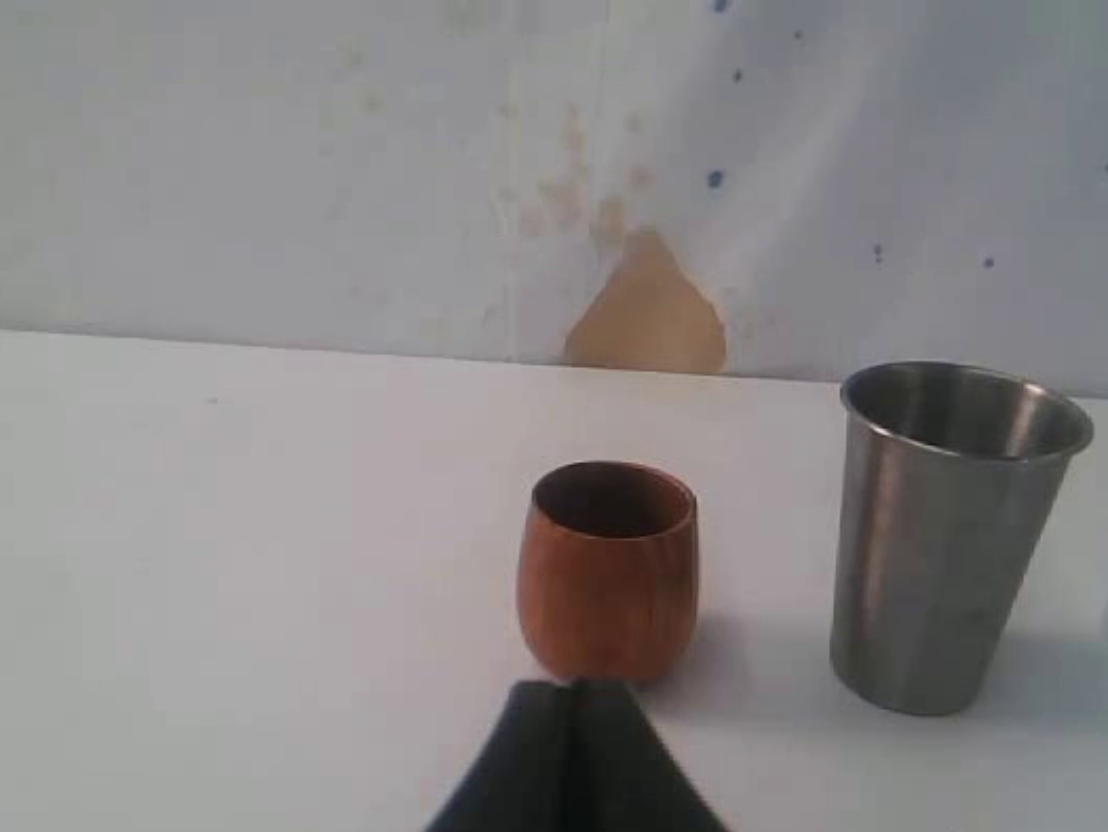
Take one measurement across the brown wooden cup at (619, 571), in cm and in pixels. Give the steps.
Actual size ≈ 6.8 cm
Endpoints: (520, 568), (697, 575)
Size in the image = √((697 − 520)² + (575 − 568)²) = 177 px
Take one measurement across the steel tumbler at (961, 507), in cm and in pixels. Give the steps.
Actual size ≈ 13.4 cm
Endpoints: (953, 714), (968, 366)
Size in the image = √((968 − 953)² + (714 − 366)²) = 348 px
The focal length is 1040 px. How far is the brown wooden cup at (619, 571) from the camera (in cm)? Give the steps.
Depth = focal length × actual size ÷ size in the image = 1040 × 6.8 ÷ 177 = 40.0 cm
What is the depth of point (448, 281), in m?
0.70
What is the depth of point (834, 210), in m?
0.66
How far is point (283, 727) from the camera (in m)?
0.39
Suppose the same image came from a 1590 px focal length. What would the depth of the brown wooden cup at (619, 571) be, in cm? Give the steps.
Depth = focal length × actual size ÷ size in the image = 1590 × 6.8 ÷ 177 = 61.1 cm
